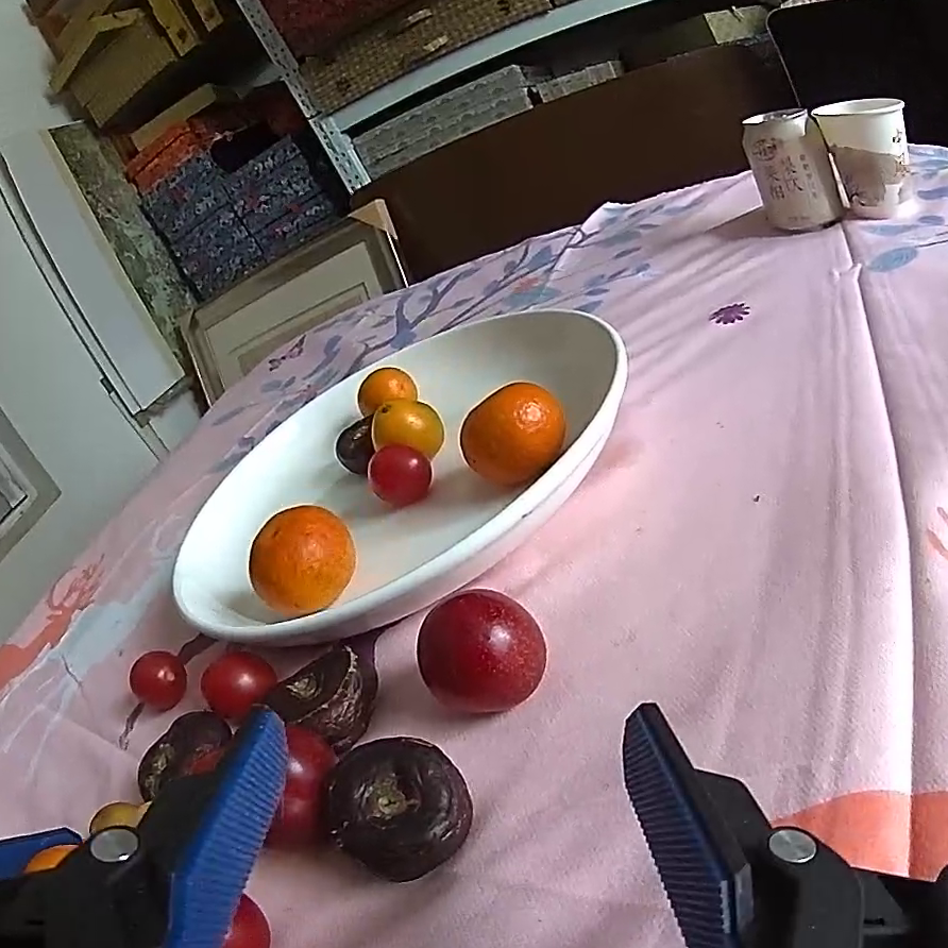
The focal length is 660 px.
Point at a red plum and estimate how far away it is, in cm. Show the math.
Position in the image: (481, 653)
Opposite edges: (416, 652), (547, 652)
Span in the image = 547 - 416 = 131 px
True span ~ 4.0 cm
Distance from the camera = focal length * true span / span in the image = 660 * 4.0 / 131 = 20.2 cm
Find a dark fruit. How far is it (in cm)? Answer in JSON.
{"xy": [401, 808], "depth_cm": 16.7}
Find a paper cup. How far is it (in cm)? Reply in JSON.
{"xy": [866, 157], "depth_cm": 33.0}
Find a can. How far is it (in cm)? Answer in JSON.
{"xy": [783, 172], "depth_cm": 37.6}
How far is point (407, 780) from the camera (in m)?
0.170
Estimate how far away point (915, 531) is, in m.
0.169
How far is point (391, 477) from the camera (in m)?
0.310
